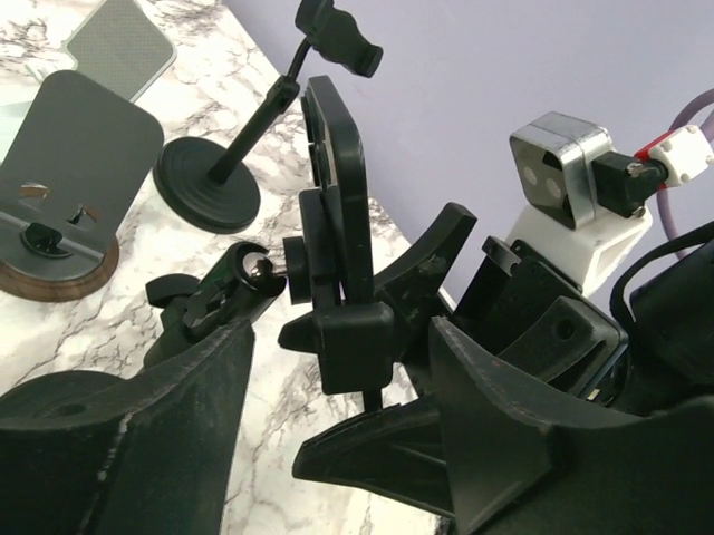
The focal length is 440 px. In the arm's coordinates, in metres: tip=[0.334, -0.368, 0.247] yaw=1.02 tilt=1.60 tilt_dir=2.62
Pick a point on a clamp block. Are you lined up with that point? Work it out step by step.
Clamp block: at (351, 334)
Spot straight below the gripper: (340, 328)
Offset right in the image: about -0.006 m (measured parallel to the ground, though from here the point appears right of the landing spot)
Offset up in the image: about -0.012 m
Image right, in the arm's axes = (cos(yaw), sin(yaw)) = (cos(1.02), sin(1.02)) = (0.523, 0.852)
Image up, in the arm's axes = (-sin(yaw), cos(yaw)) = (-0.852, 0.523)
Move = offset right * image right + offset up * image up = -0.006 * (0.523, 0.852) + (-0.012) * (-0.852, 0.523) = (0.007, -0.011) m
Target = tip + move = (0.334, -0.368) + (0.007, -0.011) = (0.341, -0.379) m
Distance to move = sqrt(0.007^2 + (-0.011)^2) = 0.013 m
Lined up (within 0.02 m)? 0.013 < 0.02, so yes
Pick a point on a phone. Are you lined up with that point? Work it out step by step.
Phone: at (335, 178)
Spot straight below the gripper: (340, 328)
Offset right in the image: about -0.035 m
Offset up in the image: about 0.010 m
Image right, in the arm's axes = (cos(yaw), sin(yaw)) = (cos(1.02), sin(1.02)) = (0.523, 0.852)
Image up, in the arm's axes = (-sin(yaw), cos(yaw)) = (-0.852, 0.523)
Move = offset right * image right + offset up * image up = -0.035 * (0.523, 0.852) + 0.010 * (-0.852, 0.523) = (-0.027, -0.025) m
Target = tip + move = (0.334, -0.368) + (-0.027, -0.025) = (0.307, -0.393) m
Distance to move = sqrt((-0.027)^2 + (-0.025)^2) = 0.037 m
Lined up (within 0.02 m)? 0.037 >= 0.02, so no
